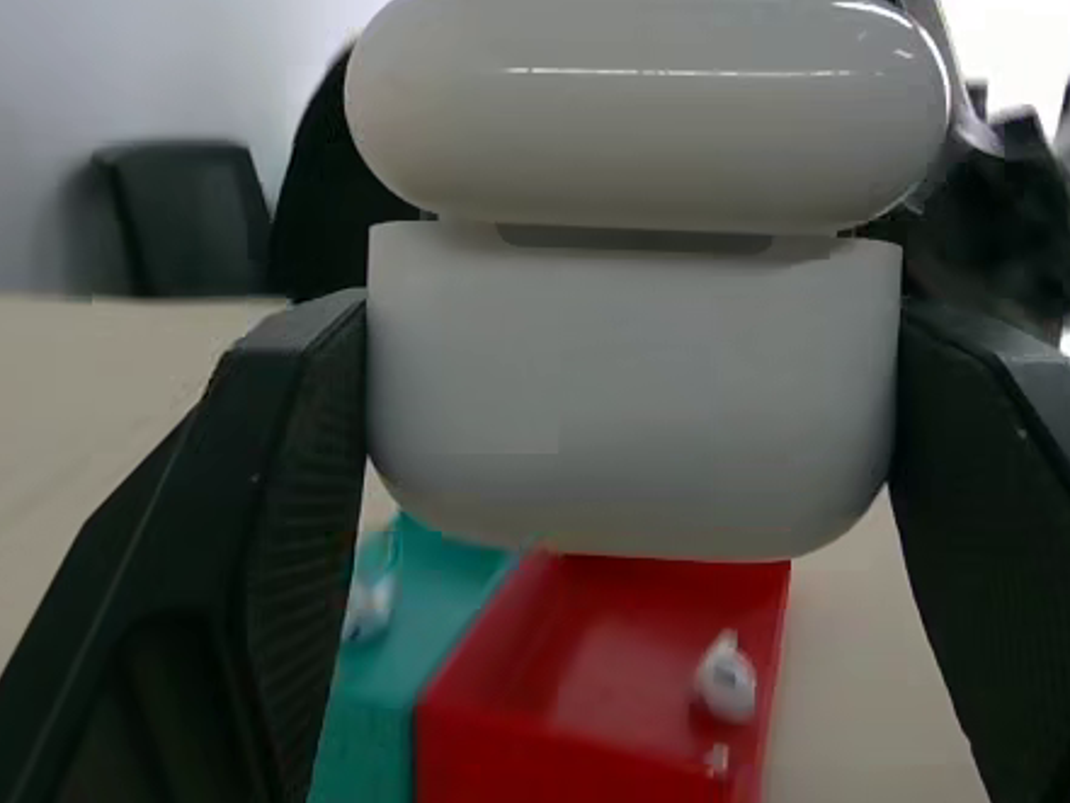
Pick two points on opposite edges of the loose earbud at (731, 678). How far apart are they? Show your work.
True span ~ 1.7 cm
Edge pixels: (695, 678), (755, 678)
Apparent span = 755 - 695 = 60 px
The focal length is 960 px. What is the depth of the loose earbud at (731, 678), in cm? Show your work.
Distance from the camera = focal length * true span / apparent span = 960 * 1.7 / 60 = 27.2 cm
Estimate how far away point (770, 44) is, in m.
0.080
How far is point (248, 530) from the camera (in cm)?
6.2
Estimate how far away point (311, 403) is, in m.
0.077
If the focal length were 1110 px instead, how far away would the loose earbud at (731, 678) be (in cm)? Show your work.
Distance from the camera = focal length * true span / apparent span = 1110 * 1.7 / 60 = 31.4 cm
